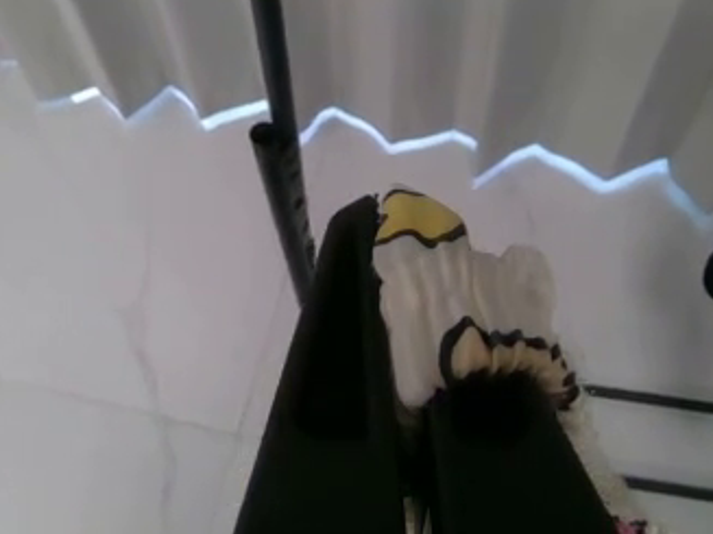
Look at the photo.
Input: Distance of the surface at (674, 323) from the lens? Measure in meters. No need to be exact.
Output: 1.3
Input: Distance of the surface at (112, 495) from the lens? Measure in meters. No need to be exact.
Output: 1.2
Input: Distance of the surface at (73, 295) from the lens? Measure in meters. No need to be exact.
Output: 1.3
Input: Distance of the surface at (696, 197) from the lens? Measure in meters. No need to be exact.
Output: 1.4
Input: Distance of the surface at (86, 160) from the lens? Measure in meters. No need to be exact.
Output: 1.5
